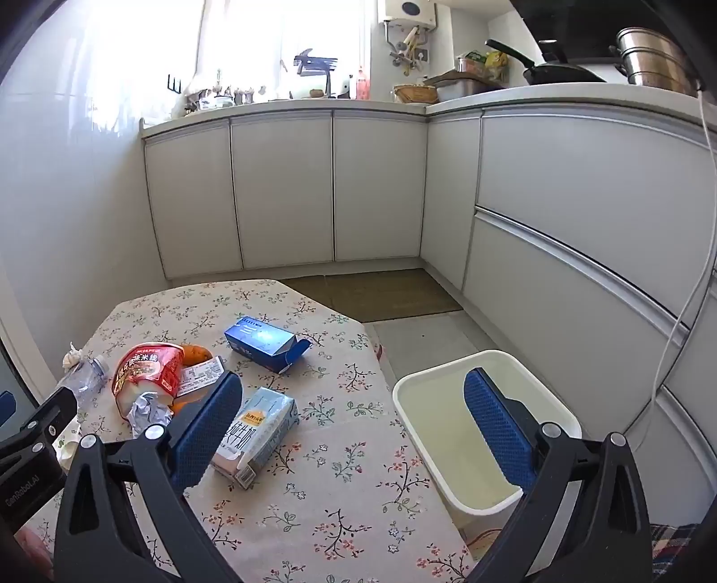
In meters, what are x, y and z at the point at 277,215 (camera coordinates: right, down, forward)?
(-0.307, -0.328, 1.056)

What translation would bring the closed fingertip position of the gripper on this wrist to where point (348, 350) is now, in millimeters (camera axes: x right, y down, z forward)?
(-8, 46, 295)

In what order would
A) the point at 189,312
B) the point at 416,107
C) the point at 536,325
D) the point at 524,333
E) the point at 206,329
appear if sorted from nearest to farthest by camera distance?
the point at 206,329, the point at 189,312, the point at 536,325, the point at 524,333, the point at 416,107

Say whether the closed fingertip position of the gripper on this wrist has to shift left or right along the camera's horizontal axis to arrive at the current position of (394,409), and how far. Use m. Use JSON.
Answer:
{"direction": "right", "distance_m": 0.050}

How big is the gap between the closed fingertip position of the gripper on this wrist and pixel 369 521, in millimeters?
185

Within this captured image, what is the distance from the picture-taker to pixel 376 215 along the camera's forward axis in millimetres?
1144

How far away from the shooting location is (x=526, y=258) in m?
0.604

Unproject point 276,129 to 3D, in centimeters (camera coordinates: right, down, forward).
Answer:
(-29.2, -63.8, 88.9)

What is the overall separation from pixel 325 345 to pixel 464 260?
2.205 feet

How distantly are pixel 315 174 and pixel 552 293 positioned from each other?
3.006 ft

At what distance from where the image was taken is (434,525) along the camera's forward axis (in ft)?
0.607

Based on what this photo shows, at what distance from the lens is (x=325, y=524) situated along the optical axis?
19.1 centimetres

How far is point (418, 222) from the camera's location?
119.3 centimetres

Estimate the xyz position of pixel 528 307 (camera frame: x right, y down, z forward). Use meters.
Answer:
(0.456, 0.027, 0.615)

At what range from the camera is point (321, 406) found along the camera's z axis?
1.071 feet

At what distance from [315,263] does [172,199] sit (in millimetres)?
698

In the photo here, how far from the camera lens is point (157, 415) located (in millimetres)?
235

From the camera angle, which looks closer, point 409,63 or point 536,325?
point 536,325

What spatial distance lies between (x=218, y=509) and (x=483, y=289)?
861 mm

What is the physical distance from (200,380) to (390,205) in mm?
1020

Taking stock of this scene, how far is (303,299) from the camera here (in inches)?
22.47

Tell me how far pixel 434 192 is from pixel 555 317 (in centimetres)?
72.6

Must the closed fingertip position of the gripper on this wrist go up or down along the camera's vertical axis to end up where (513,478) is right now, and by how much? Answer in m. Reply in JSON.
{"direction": "down", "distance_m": 0.020}

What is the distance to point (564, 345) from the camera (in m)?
0.490

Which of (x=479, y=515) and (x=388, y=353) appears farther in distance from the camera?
(x=388, y=353)

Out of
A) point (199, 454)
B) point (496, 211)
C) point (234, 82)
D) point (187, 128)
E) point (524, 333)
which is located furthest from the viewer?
point (234, 82)

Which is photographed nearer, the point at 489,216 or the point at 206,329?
the point at 206,329
